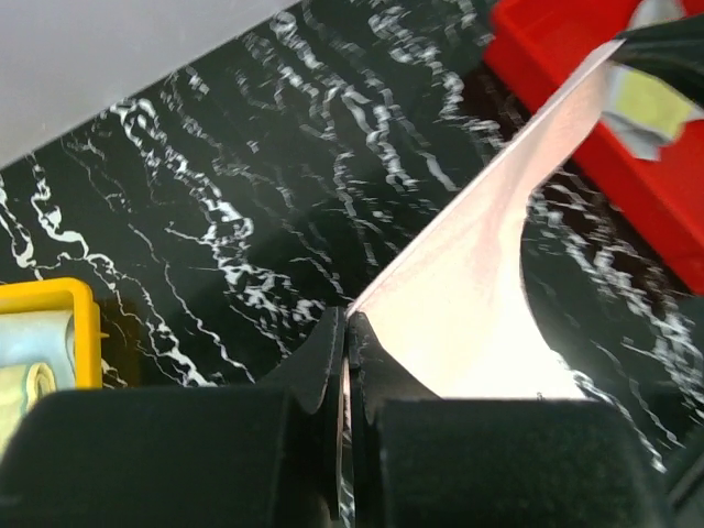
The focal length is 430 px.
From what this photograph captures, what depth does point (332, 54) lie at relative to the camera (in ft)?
1.751

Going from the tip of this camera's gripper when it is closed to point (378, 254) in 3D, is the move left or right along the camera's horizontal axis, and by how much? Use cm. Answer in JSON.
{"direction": "right", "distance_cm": 3.0}

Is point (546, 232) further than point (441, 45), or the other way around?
point (441, 45)

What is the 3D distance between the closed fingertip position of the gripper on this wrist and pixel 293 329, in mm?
313

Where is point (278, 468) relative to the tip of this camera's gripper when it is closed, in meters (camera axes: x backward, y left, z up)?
(0.111, 0.005, 0.001)

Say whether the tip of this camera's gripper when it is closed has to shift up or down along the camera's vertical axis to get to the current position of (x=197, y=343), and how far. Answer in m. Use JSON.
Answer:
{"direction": "down", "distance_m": 0.058}

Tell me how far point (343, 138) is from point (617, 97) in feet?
1.171

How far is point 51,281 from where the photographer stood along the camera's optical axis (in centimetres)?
37.4

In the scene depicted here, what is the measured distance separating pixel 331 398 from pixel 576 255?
51.8 cm

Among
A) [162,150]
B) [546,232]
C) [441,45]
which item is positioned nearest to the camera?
[162,150]

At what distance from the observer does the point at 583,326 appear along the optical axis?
49.5 cm

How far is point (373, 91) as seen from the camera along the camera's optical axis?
0.529 m

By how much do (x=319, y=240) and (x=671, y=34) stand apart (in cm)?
34.6

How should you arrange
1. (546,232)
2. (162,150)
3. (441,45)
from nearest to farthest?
(162,150), (546,232), (441,45)

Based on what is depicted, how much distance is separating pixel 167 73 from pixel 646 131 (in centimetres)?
59.5

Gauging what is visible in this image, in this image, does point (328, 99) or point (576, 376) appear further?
point (328, 99)

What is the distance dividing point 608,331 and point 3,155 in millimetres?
694

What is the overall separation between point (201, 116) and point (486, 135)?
345 mm

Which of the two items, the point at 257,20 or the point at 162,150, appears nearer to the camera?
the point at 162,150

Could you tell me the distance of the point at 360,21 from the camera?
55.0 centimetres

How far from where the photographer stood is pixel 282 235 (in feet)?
1.555

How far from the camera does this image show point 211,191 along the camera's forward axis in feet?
1.557

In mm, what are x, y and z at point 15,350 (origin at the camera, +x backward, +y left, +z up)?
(-385, 307, -75)

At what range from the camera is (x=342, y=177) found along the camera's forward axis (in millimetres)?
498

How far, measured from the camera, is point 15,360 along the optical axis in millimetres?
383

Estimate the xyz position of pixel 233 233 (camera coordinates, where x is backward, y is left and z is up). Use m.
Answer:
(-0.467, 0.131, 0.037)

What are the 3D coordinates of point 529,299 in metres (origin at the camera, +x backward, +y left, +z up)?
(-0.494, -0.203, -0.037)
